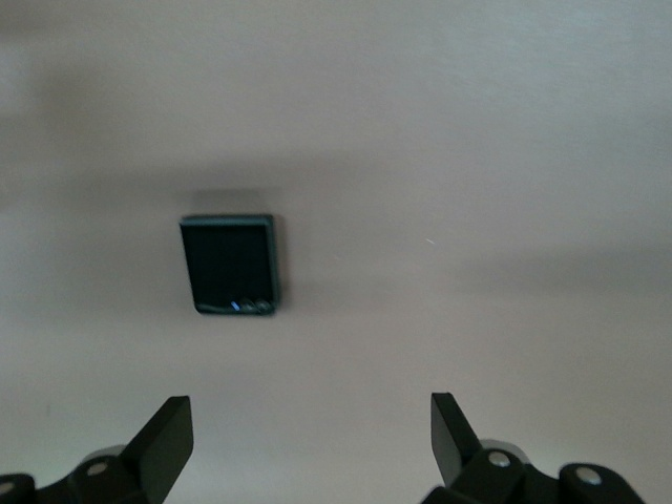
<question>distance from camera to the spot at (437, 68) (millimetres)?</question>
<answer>It's roughly 270 mm from the lens.</answer>
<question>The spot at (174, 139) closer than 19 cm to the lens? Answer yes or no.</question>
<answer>No.</answer>
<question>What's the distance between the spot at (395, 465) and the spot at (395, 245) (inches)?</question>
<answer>Best guess: 9 in.</answer>
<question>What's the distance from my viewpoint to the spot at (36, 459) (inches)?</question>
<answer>Somewhere near 17 in.</answer>
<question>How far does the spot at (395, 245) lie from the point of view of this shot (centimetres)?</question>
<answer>It's about 31 cm away.</answer>
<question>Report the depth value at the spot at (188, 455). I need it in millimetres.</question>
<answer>Looks like 146 mm.</answer>
